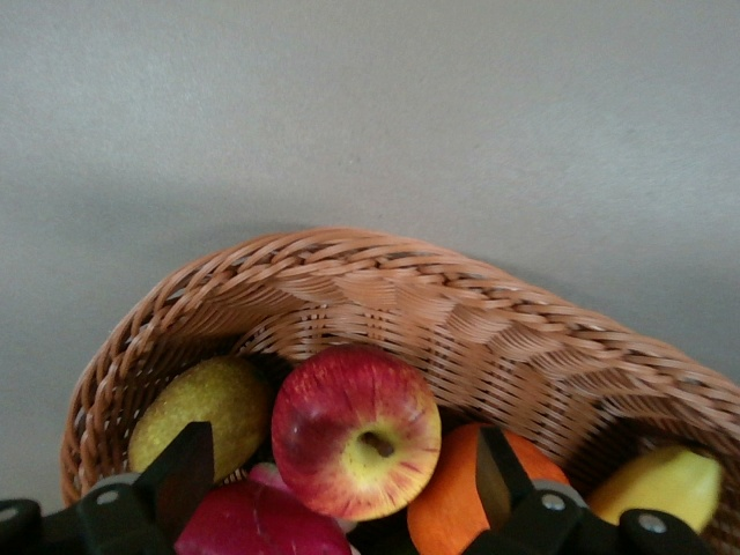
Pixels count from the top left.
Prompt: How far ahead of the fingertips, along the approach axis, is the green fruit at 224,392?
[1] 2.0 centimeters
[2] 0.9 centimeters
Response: 1

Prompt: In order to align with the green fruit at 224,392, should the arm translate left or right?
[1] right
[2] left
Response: 2

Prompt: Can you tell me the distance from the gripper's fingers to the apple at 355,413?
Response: 1.4 centimeters

